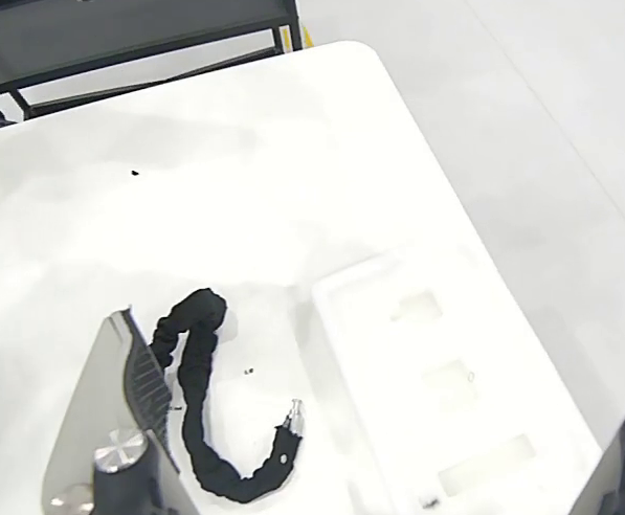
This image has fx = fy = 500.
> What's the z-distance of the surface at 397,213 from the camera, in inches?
24.8
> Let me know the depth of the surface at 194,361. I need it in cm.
54.6
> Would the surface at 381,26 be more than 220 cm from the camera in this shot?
No
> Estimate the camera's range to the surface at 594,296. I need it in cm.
115.7
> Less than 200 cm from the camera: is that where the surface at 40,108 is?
Yes
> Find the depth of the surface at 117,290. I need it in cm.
62.5
